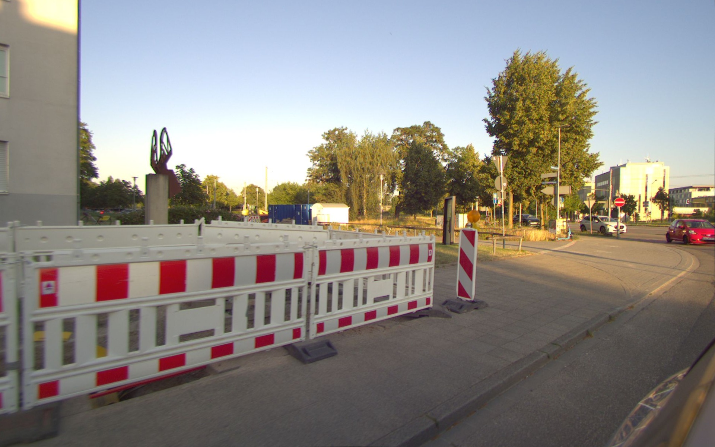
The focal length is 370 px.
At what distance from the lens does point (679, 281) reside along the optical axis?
28.3 ft

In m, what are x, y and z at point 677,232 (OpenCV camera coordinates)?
(19.82, 0.76, 22.54)

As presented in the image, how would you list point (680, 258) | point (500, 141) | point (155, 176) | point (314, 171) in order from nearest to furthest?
point (680, 258) → point (155, 176) → point (500, 141) → point (314, 171)

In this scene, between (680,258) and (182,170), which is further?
(182,170)

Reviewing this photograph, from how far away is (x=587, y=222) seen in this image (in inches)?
1390

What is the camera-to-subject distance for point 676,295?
277 inches

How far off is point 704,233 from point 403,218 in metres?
26.2

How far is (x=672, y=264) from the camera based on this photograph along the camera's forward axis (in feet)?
37.1

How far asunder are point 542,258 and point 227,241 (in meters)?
10.1

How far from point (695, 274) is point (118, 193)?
246 feet

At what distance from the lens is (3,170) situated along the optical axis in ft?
35.5

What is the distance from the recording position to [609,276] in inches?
348

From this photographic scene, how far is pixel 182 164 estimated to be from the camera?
38681 mm

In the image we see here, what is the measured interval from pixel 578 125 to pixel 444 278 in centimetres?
2115

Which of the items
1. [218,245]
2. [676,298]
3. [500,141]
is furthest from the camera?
[500,141]

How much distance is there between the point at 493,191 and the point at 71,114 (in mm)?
22631

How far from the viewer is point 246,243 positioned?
5.77 meters

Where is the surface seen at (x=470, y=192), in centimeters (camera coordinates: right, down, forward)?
(1672, -370, 5238)

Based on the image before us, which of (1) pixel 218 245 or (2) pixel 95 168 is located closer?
(1) pixel 218 245

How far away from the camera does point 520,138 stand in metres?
23.5

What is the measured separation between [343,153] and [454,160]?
55.3ft

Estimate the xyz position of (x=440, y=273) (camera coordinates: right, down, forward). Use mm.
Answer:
(1988, 1187, 8401)

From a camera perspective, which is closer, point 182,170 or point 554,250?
point 554,250
